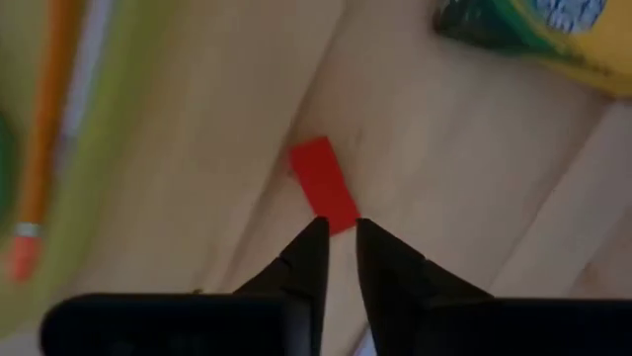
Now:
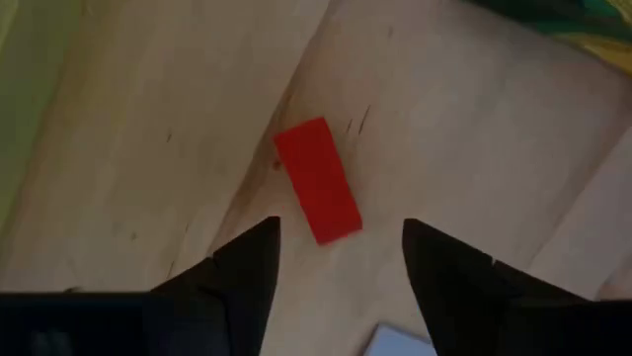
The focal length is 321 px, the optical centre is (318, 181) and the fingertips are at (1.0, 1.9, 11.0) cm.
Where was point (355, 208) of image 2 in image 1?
[353, 206]
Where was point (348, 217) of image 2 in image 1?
[347, 214]
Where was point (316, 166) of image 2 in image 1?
[320, 175]
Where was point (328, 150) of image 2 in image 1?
[329, 162]
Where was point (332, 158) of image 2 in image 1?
[332, 168]
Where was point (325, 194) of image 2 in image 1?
[328, 196]
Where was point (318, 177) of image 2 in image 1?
[322, 183]
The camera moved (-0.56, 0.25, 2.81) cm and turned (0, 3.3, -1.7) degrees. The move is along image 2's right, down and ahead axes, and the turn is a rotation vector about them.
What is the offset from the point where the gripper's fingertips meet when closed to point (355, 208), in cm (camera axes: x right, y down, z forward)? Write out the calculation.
Match in image 1: (353, 206)
Lens distortion: small
Without the rotation = (353, 206) rotated by (0, -3.3, 1.7) degrees = (334, 207)
Disparity in x = 334 - 355 = -21 px
Pixels from centre = 334 - 318 = 16 px
Depth = (focal length · move right - pixels from centre · move ahead) / disparity = (321 · (-0.56) - 16 · 2.81) / (-21) = (-179.76 - 44.96) / (-21) = -224.72 / (-21) = 10.7 cm
Right of the camera = (x - centre x) · depth / focal length = (355 - 318) · 10.7 / 321 = 1.2 cm
Down from the camera = (y - centre y) · depth / focal length = (208 - 181) · 10.7 / 321 = 0.9 cm
Offset = (right, down, depth) - fingertips = (1.2, 0.9, 10.7) - (1.0, 1.9, 11.0) = (0.2, -1.0, -0.3) cm
If I closed now, would that point be between the fingertips? maybe
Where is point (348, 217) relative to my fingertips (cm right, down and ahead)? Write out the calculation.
Match in image 1: (347, 214)
Lens distortion: small, but the parallax is too slight for a reliable depth
Depth ≈ 11.5 cm
Right of the camera = (x - centre x) · depth / focal length = (348 - 318) · 11.5 / 321 = 1.1 cm
Down from the camera = (y - centre y) · depth / focal length = (217 - 181) · 11.5 / 321 = 1.3 cm
Offset = (right, down, depth) - fingertips = (1.1, 1.3, 11.5) - (1.0, 1.9, 11.0) = (0.1, -0.6, 0.5) cm
If I closed now, would that point be between the fingertips? maybe
